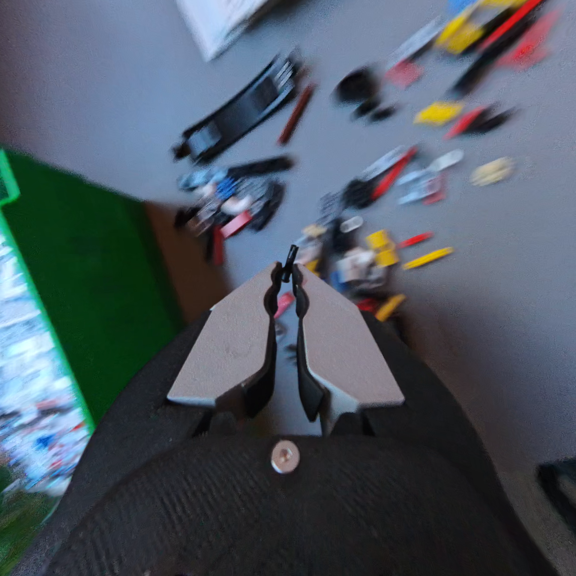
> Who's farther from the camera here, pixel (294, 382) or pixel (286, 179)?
pixel (294, 382)
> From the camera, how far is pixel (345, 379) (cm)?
6.9
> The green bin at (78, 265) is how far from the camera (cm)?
13.0
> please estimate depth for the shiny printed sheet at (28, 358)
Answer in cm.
17.5
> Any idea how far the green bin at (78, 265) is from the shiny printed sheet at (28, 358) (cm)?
10.8
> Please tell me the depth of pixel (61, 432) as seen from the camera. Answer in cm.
18.6
